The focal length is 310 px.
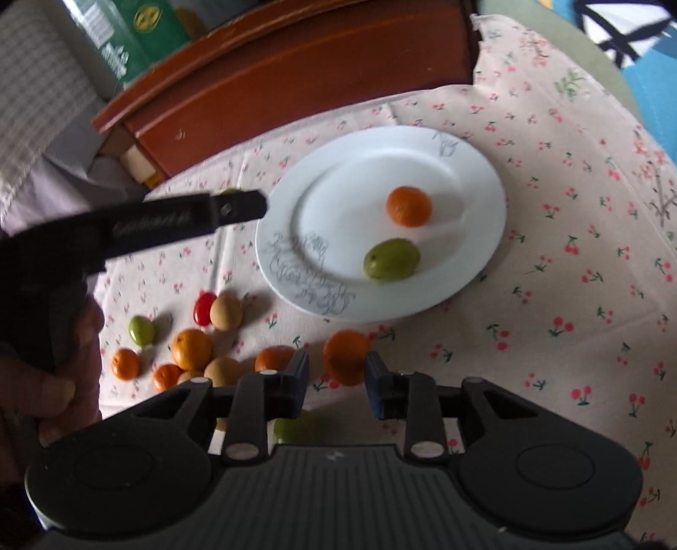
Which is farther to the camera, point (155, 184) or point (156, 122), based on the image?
point (155, 184)

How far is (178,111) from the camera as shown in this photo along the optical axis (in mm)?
307

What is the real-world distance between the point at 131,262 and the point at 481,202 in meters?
0.404

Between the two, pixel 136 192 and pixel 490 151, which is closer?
pixel 490 151

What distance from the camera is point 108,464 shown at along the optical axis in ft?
0.139

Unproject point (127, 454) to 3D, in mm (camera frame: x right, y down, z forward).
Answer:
(-42, 35, 47)

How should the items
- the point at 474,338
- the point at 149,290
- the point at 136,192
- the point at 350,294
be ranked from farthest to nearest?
the point at 136,192, the point at 149,290, the point at 350,294, the point at 474,338

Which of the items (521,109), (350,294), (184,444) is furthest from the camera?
(521,109)

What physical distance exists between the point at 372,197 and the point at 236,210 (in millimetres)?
142

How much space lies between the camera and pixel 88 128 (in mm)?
430

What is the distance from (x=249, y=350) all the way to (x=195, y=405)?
0.519 ft

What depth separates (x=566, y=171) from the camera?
20.4cm

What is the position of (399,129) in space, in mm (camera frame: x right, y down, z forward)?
(64, -151, 277)

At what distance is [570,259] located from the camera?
175 millimetres

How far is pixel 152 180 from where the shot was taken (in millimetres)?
528

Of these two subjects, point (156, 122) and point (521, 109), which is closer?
point (521, 109)

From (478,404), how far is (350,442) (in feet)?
0.392

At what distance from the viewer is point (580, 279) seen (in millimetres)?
165

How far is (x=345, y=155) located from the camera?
290mm

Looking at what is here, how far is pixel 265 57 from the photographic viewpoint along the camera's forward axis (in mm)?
271

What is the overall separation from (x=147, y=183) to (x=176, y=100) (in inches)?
11.93

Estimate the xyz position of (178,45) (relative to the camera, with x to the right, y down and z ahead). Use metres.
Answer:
(-0.164, -0.251, 0.228)

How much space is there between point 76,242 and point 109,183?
0.559 metres
